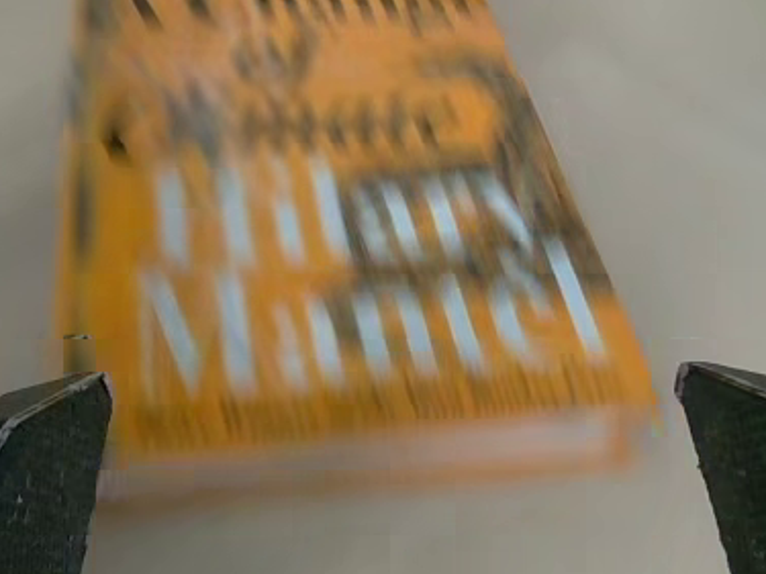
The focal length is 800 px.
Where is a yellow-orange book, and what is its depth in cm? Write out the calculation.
Position in the image: (336, 280)
Opposite edges: (64, 217), (566, 188)
Size in pixels = sqrt((566 - 64)**2 + (217 - 188)**2) = 503 px
True size ~ 15.8 cm
Depth = focal length * true size / size in pixels = 800 * 15.8 / 503 = 25.1 cm
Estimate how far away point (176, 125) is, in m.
0.260
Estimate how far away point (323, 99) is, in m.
0.273
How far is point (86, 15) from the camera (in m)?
0.290
